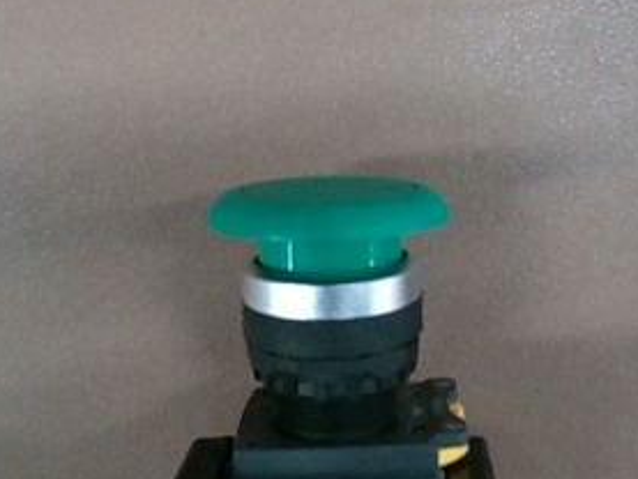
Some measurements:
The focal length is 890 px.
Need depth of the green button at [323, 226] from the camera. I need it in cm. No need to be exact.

14 centimeters

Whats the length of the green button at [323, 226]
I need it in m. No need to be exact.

0.03 meters

